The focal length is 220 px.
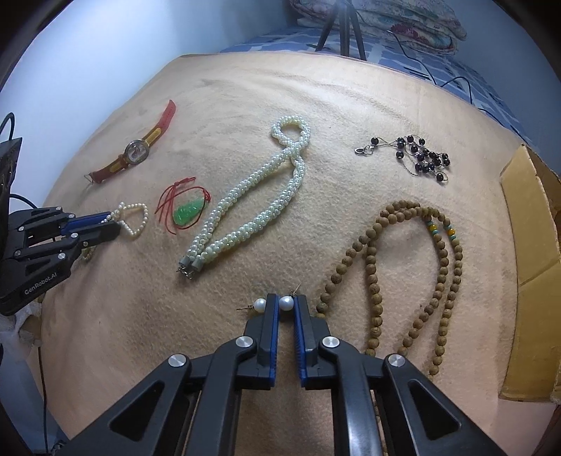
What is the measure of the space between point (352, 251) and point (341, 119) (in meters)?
0.15

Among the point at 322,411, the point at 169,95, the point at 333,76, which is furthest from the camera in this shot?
the point at 169,95

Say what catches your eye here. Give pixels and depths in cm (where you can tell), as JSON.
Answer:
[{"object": "braided pearl necklace", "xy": [252, 214]}, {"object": "white pearl earring", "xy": [286, 303], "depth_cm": 11.6}, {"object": "wooden bead necklace", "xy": [442, 267]}, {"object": "black bead chain", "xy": [417, 154]}, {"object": "cardboard box", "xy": [529, 267]}]

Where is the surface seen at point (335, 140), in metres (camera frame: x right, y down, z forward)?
(0.049, -0.095, 0.179)

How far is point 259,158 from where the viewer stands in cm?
17.6

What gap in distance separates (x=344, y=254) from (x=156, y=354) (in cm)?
14.3

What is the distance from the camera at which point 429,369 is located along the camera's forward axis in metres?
0.09

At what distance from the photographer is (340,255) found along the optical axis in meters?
0.13

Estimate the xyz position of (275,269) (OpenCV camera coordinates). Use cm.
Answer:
(-0.5, 1.6, 13.2)

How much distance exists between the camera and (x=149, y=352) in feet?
0.38

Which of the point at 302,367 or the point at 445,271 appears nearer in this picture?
the point at 302,367

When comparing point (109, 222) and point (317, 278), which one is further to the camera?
point (109, 222)

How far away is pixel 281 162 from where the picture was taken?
16.2cm

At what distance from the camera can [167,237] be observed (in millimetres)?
150

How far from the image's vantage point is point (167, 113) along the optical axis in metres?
0.22

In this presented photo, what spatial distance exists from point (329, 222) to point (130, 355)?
175 mm

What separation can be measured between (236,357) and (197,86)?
38.6cm

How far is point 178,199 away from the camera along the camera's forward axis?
16.5 cm
